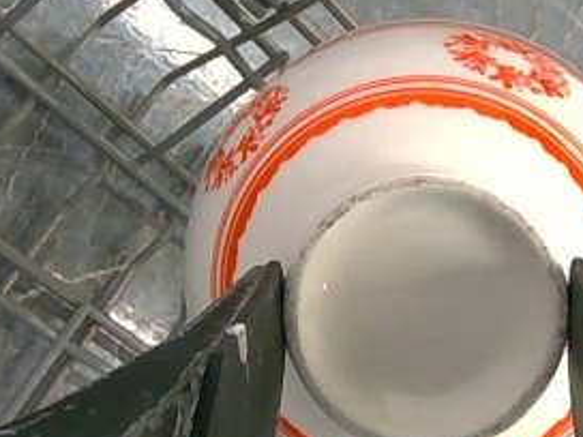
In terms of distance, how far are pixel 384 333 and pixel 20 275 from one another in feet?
0.525

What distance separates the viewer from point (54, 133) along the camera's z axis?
287 millimetres

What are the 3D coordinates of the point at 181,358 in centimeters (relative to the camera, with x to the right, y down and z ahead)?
(-1.3, 1.7, 10.6)

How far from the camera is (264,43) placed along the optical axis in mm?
267

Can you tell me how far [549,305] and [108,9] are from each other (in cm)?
21.0

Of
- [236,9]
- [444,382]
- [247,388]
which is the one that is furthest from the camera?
[236,9]

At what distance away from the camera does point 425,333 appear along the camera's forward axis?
0.461ft

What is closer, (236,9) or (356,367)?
(356,367)

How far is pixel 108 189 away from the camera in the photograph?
0.295 meters

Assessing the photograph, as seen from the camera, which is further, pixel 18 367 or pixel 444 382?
pixel 18 367

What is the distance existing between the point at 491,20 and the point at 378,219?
0.331 meters

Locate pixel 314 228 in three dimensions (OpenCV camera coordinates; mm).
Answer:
(4, 2, 152)

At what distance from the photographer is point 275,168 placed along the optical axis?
0.532 ft

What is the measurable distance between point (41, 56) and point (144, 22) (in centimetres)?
4.8

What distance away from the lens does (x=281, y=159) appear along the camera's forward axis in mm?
162

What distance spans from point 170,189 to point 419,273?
180 mm

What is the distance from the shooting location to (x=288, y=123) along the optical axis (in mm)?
165

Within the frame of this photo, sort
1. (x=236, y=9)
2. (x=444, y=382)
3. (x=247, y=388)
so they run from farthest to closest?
1. (x=236, y=9)
2. (x=444, y=382)
3. (x=247, y=388)

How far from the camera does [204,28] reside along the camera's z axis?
0.883 feet

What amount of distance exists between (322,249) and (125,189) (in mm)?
169

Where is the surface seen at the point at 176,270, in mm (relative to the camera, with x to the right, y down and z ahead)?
(-38, 18, 304)

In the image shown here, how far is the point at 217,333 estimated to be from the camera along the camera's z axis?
114 millimetres

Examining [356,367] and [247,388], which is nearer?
[247,388]
